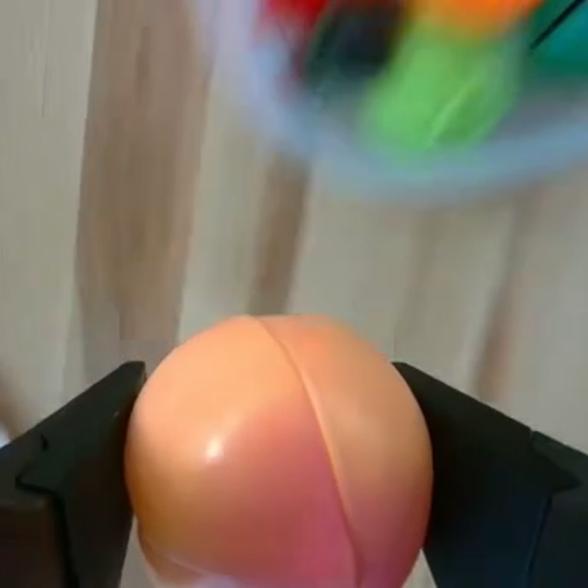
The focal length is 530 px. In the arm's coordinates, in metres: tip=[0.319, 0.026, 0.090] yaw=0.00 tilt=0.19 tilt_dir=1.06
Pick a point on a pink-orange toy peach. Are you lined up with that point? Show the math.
Pink-orange toy peach: at (280, 474)
Spot straight below the gripper: (277, 393)
Error right in the picture ≈ -0.006 m
Error up in the picture ≈ 0.002 m
Picture right, in the arm's axes = (cos(yaw), sin(yaw)) = (cos(0.00), sin(0.00)) = (1.000, 0.000)
Picture up, in the arm's axes = (-sin(yaw), cos(yaw)) = (0.000, 1.000)
Move = error right × picture right + error up × picture up = -0.006 × (1.000, 0.000) + 0.002 × (0.000, 1.000) = (-0.006, 0.002) m
Goal = tip + move = (0.319, 0.026) + (-0.006, 0.002) = (0.313, 0.028) m
Distance to move = √((-0.006)² + 0.002²) = 0.006 m
Lined up (within 0.02 m)? 0.006 < 0.02, so yes
